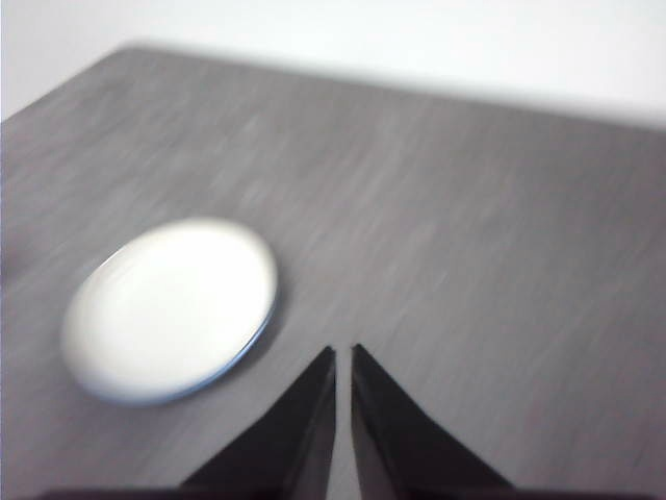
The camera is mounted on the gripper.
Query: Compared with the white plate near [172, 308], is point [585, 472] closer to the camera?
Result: yes
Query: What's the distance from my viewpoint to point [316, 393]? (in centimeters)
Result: 9.4 cm
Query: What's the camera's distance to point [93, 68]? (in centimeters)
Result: 93.7 cm
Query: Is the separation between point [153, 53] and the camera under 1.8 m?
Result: yes
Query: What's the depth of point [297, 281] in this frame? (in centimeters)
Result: 54.6 cm
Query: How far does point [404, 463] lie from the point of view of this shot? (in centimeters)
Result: 7.2 cm
